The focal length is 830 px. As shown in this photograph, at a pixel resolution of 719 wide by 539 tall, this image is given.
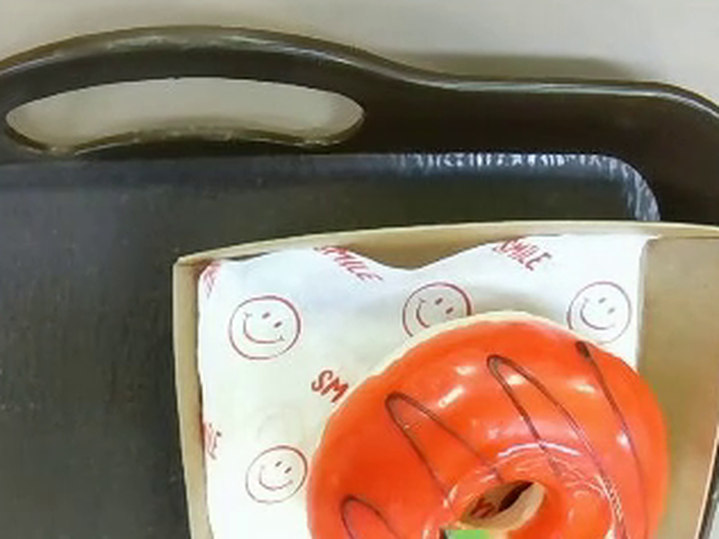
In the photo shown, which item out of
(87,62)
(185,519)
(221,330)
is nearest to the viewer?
(87,62)

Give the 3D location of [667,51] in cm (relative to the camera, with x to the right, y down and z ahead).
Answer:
(8.6, -6.0, 21.3)

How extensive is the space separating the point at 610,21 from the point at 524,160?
0.045 metres

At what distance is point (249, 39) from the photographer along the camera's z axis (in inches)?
6.56

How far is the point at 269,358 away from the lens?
0.204 m

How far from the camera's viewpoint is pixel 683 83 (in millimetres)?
216

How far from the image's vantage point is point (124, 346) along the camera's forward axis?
0.220 meters

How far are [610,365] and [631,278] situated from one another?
0.028 meters

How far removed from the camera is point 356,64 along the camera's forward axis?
17.5 centimetres

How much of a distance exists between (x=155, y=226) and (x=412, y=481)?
3.66 inches

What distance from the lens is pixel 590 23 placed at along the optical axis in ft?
0.686

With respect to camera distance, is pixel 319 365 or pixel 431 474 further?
pixel 319 365

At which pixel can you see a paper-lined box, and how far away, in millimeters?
(249, 317), 200 millimeters

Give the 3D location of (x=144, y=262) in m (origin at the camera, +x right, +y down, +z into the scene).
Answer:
(-0.057, -0.002, 0.214)

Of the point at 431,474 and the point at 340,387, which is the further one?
the point at 340,387

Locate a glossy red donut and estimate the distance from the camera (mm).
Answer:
(485, 467), 183 mm

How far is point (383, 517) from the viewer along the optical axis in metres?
0.187

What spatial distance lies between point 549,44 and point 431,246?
0.213ft

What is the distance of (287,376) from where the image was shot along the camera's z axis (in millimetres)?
207
